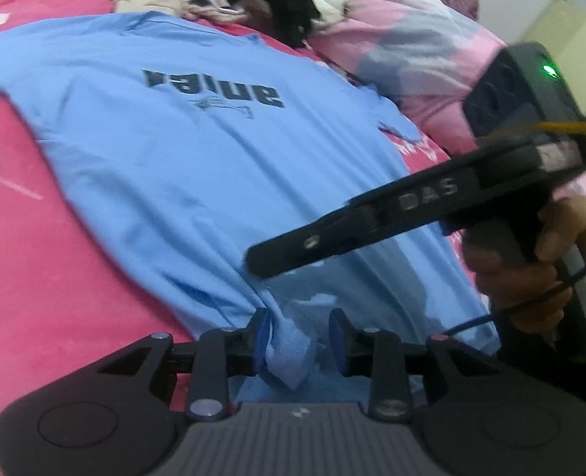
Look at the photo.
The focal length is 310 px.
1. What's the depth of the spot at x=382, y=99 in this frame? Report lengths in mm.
I'd estimate 529 mm.
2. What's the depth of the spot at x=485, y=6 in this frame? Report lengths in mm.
I'd estimate 1167 mm.
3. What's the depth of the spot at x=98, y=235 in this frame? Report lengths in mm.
I'd estimate 162 mm.
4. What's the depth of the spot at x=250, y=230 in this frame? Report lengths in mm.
I'd estimate 217 mm.
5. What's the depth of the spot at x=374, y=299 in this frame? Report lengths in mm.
I'd estimate 238 mm.
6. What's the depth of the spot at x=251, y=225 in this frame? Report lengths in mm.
I'd estimate 220 mm.
